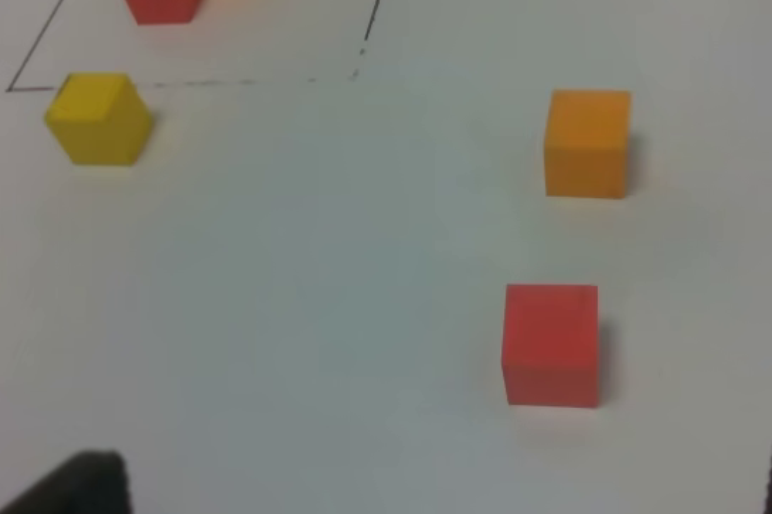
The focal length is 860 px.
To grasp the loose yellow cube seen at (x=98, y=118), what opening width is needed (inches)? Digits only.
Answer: 2.4
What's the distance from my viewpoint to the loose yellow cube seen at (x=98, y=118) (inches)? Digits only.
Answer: 19.7
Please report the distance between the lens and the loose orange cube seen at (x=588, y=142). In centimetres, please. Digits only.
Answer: 42.9
